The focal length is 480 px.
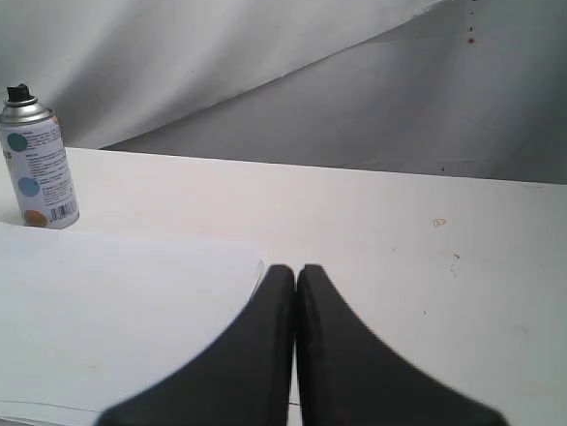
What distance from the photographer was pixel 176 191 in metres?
0.64

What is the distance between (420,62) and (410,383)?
2.963 feet

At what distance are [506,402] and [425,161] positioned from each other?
694 millimetres

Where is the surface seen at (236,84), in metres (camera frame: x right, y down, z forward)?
(-0.098, -0.269, 0.990)

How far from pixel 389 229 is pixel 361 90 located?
0.48m

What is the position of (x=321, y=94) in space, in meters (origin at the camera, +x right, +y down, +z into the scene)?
(0.078, -0.241, 0.960)

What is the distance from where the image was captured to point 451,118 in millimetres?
919

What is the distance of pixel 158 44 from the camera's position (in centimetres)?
96.2

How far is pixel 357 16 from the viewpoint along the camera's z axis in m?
0.87

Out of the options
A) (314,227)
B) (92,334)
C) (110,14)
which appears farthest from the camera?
(110,14)

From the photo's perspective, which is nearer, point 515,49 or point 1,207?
point 1,207

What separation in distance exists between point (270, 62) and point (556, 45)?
1.697ft

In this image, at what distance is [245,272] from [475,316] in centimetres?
21.2

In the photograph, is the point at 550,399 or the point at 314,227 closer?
the point at 550,399

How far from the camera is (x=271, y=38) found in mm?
927

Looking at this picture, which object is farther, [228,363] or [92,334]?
[92,334]

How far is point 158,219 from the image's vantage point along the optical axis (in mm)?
573

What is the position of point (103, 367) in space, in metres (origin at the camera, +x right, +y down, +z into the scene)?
(-0.136, 0.116, 0.371)

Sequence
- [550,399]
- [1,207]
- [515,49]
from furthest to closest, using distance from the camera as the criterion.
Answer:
1. [515,49]
2. [1,207]
3. [550,399]

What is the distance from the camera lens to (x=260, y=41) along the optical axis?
935mm

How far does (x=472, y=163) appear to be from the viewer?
95.2 centimetres

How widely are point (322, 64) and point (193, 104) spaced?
0.29 m

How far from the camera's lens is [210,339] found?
1.293 feet
